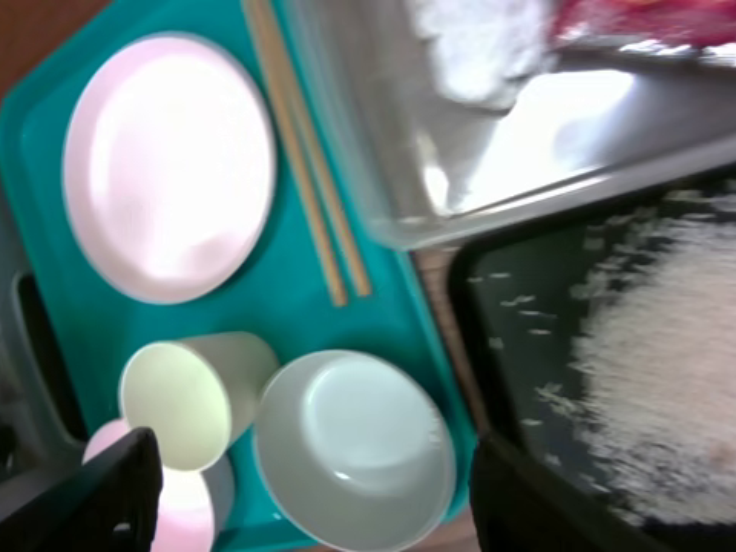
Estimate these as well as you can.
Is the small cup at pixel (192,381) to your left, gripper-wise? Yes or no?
yes

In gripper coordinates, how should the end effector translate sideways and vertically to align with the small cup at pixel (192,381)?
0.070 m to the left; 0.102 m down

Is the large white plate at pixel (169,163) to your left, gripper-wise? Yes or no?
yes

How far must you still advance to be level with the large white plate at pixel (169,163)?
approximately 0.298 m

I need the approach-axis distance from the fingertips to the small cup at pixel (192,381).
approximately 0.161 m

